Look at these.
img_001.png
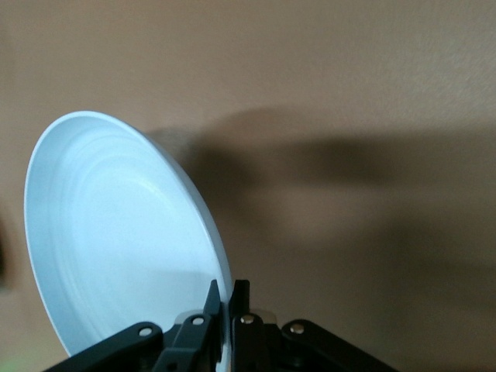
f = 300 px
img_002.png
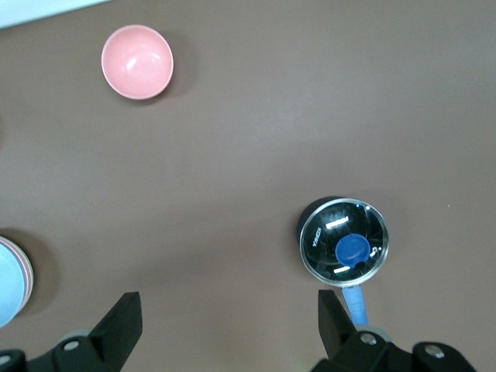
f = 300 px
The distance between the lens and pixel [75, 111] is 63 cm.
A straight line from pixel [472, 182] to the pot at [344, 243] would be 35 cm long.
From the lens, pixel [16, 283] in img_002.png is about 62 cm away.
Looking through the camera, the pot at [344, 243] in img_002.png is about 53 cm away.
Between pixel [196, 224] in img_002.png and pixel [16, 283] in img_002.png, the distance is 39 cm.
